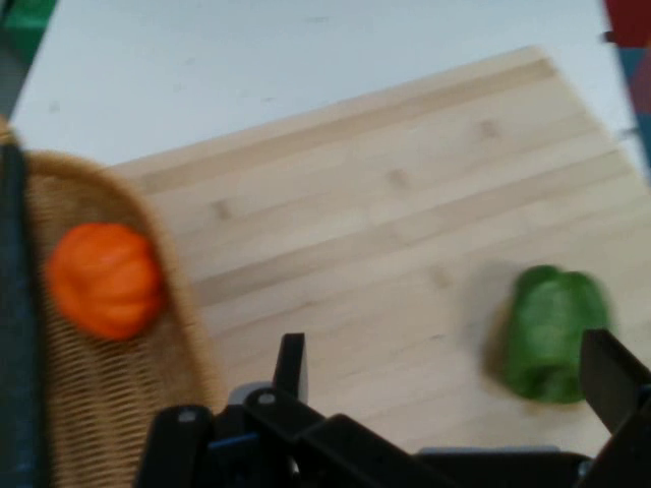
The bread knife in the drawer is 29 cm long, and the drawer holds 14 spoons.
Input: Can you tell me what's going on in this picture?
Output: A black gripper hovers over a wooden board with a green pepper on it, next to a woven basket holding an orange pumpkin-like item and a long dark green object.
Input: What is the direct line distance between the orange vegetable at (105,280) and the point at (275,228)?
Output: 15.4 cm.
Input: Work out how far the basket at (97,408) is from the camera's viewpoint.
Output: 43.3 cm.
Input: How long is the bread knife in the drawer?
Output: 29 cm
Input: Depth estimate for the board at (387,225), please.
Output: 50.6 cm.
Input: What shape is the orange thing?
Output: Round and slightly ribbed
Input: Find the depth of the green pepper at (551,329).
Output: 39.1 cm.
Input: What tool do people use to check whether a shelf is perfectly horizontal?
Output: A spirit level
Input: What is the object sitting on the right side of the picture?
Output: It is a green bell pepper.
